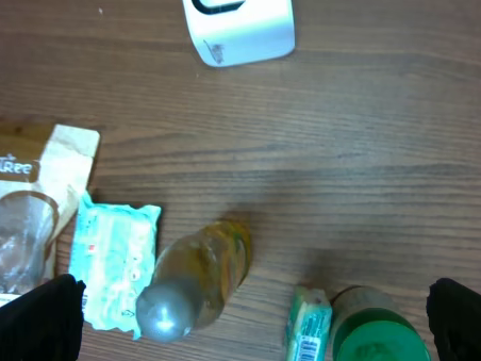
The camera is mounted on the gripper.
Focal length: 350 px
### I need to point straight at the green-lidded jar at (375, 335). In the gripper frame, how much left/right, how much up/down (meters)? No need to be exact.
0.08 m to the right / 0.13 m down.

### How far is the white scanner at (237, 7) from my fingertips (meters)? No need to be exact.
0.25 m.

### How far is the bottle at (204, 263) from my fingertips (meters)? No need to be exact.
0.12 m.

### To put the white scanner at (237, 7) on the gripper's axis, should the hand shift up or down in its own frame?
Up.

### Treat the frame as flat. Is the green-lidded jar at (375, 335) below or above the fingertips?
Below.

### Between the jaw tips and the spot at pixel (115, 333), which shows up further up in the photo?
The jaw tips.

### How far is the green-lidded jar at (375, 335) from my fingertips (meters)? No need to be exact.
0.18 m.

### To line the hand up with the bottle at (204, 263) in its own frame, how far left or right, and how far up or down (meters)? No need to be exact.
0.04 m to the left / 0.07 m down.

